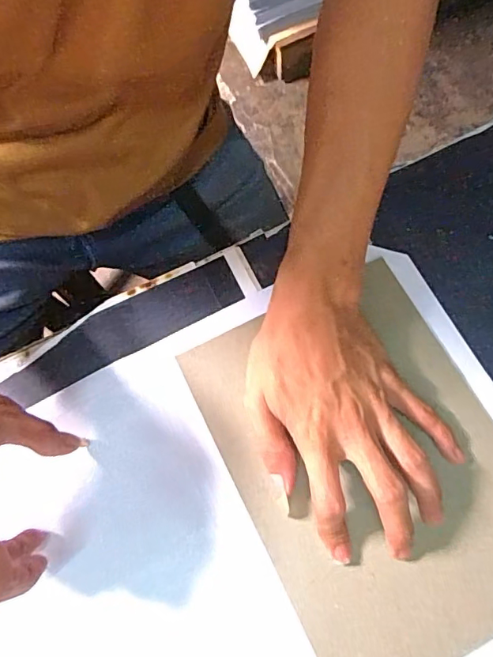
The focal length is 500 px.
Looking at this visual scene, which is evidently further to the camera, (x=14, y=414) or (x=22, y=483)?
(x=22, y=483)

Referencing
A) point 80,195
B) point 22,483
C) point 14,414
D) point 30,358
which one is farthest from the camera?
point 80,195

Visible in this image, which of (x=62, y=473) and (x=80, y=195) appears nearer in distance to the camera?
(x=62, y=473)

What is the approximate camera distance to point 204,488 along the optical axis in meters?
0.332

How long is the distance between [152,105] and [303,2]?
42.44 inches

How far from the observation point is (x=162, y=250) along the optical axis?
0.541m

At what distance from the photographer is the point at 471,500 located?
1.055 ft

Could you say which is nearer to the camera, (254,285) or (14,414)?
(14,414)

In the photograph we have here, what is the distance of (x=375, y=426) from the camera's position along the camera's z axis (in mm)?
307

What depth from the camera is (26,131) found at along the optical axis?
1.288ft

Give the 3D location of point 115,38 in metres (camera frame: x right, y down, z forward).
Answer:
(-0.088, -0.195, 0.326)

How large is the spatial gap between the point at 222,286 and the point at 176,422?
103 mm

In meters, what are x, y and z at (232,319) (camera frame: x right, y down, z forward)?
(-0.010, -0.007, 0.367)

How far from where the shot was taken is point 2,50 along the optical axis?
0.295 metres

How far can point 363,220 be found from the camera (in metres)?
0.319

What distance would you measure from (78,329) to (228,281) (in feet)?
0.377

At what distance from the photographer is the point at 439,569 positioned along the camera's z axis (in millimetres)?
315

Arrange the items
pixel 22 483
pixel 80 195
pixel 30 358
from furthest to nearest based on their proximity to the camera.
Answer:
pixel 80 195 → pixel 30 358 → pixel 22 483

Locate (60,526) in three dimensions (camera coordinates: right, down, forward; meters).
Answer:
(-0.119, 0.126, 0.332)

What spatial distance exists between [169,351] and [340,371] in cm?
12.3

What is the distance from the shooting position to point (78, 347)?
36.4 centimetres

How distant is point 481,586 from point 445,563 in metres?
0.024

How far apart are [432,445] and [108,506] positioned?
0.215 metres
